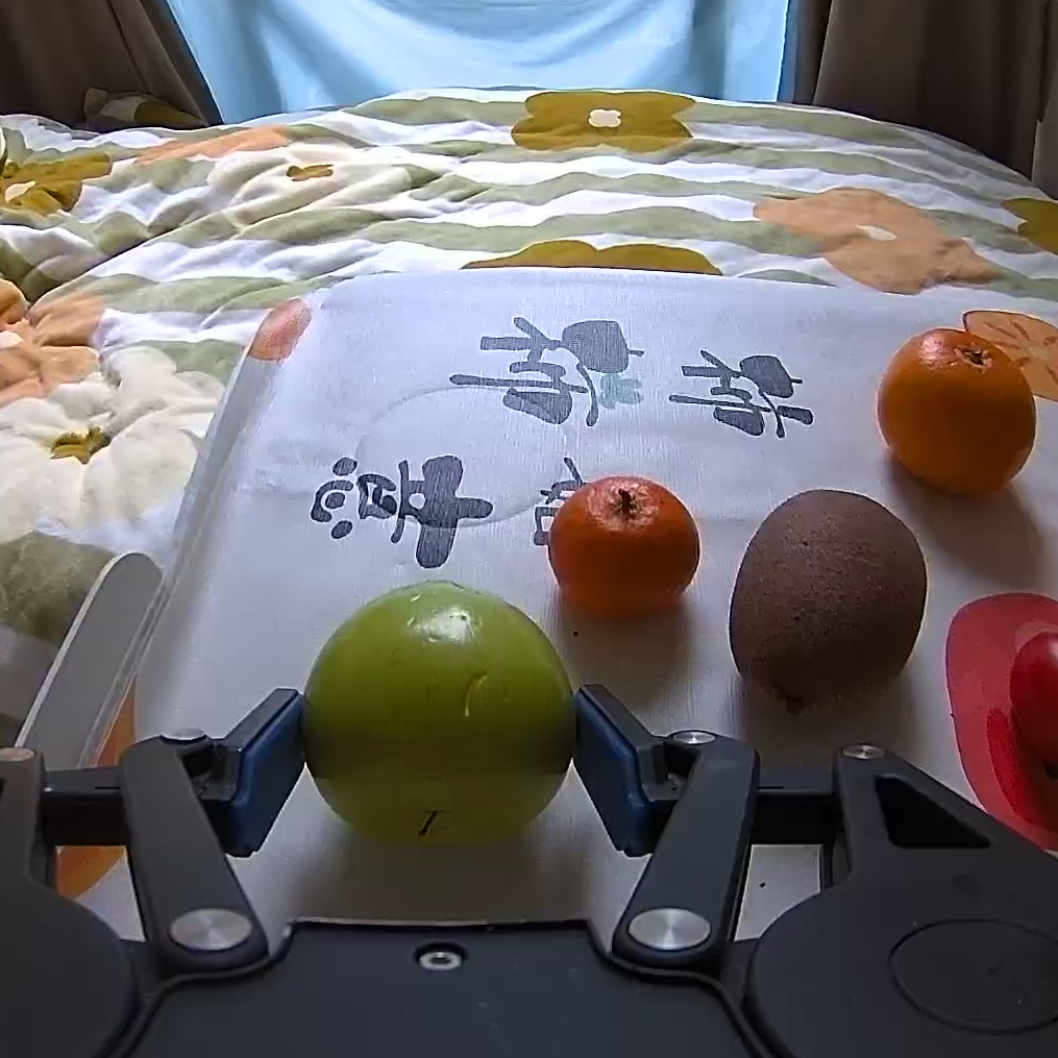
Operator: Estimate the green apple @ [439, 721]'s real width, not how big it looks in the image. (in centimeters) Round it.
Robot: I'd estimate 5 cm.
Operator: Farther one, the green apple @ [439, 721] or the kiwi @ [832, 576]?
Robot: The kiwi is deeper.
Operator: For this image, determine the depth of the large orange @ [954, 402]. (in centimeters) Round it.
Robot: Its depth is about 20 cm.
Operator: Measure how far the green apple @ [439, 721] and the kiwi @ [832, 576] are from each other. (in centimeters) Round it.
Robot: 10 cm
